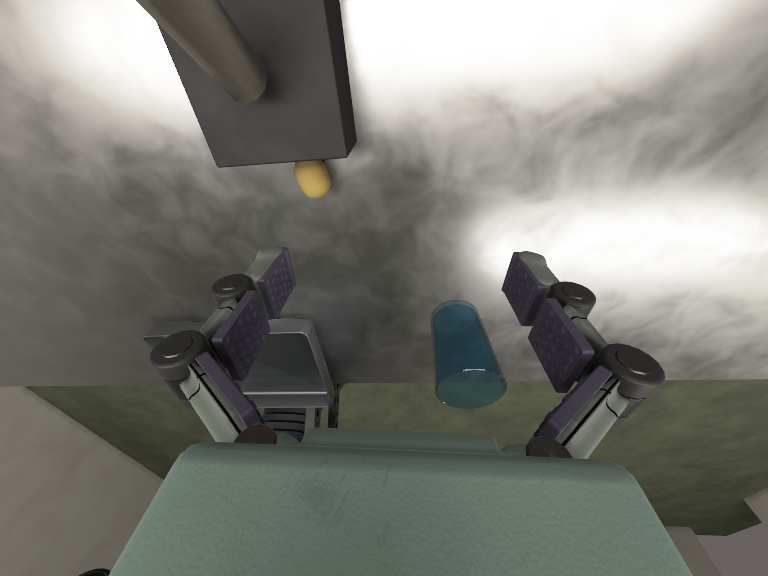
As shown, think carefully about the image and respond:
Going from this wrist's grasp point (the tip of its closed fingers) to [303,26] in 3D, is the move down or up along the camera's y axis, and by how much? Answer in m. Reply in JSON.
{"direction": "up", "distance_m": 0.169}

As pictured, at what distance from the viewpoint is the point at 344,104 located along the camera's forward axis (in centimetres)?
23.6

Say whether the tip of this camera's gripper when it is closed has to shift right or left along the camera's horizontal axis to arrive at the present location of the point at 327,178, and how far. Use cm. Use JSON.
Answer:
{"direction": "left", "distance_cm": 6.7}

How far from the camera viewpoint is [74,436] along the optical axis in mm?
2626

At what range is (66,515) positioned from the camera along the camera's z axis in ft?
8.34

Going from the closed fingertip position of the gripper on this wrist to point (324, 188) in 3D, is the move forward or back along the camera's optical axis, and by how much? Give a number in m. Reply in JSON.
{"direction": "forward", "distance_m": 0.158}

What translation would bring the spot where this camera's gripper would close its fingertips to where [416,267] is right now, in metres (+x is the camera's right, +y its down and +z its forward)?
(0.038, -0.019, 0.252)

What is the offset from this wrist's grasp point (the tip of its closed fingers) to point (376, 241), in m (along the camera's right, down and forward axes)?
(-0.017, -0.051, 0.229)

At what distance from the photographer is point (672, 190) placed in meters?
0.31

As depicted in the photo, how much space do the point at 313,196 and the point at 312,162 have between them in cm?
3.4

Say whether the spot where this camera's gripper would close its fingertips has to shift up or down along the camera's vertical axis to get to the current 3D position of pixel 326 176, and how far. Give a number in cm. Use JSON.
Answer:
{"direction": "up", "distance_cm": 10.8}

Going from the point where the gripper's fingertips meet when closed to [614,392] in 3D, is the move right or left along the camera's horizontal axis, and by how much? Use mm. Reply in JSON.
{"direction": "right", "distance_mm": 56}

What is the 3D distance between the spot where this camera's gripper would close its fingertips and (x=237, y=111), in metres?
0.20

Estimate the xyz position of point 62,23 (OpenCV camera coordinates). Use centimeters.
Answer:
(-28.7, -23.6, 24.9)

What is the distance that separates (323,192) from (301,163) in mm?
35

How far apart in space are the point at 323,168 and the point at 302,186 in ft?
0.10

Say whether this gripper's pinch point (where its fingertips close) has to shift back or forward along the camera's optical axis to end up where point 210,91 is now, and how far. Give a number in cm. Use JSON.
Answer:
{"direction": "forward", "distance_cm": 7.7}

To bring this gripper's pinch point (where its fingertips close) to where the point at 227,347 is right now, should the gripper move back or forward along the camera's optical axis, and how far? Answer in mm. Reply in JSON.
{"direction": "back", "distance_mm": 49}

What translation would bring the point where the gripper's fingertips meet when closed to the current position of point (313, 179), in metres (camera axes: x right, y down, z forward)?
(-0.080, -0.102, 0.148)

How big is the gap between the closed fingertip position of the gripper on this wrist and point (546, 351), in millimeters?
73
